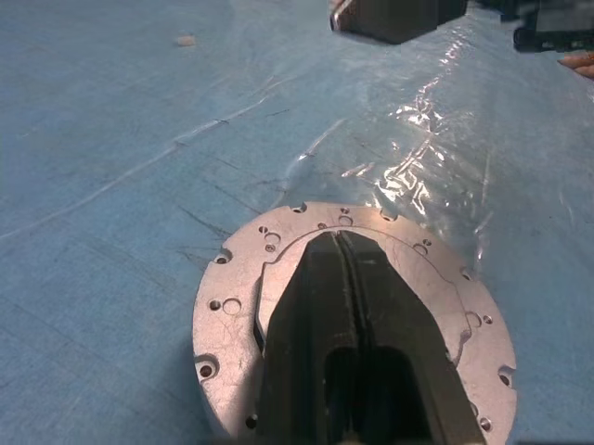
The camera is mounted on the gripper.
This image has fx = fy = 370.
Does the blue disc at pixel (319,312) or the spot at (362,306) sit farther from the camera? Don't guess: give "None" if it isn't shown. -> None
Compare the spot at (85,221) with the spot at (413,19): which one is closer to the camera? -> spot at (413,19)
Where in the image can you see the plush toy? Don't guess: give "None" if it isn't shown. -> None
